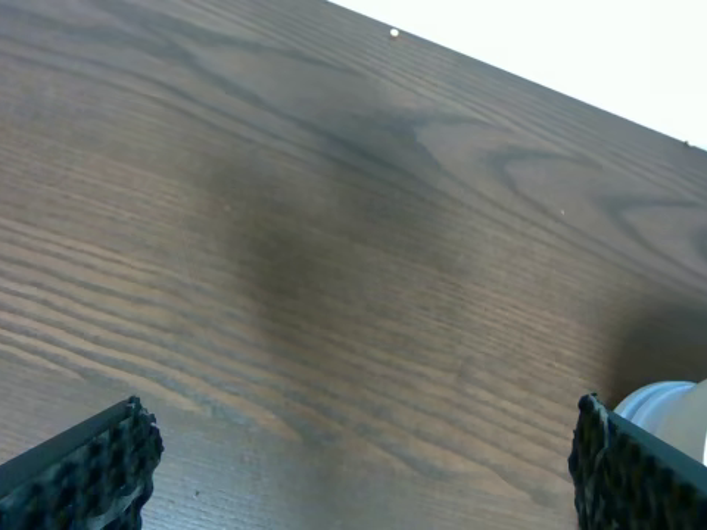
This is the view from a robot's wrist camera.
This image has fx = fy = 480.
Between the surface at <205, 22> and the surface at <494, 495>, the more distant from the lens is the surface at <205, 22>.
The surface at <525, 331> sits 351 mm from the camera.
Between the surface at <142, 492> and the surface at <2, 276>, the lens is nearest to the surface at <142, 492>.
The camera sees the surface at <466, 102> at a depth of 410 mm.
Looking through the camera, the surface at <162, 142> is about 346 mm away.
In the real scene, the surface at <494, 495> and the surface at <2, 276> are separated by 340 mm, point to point.
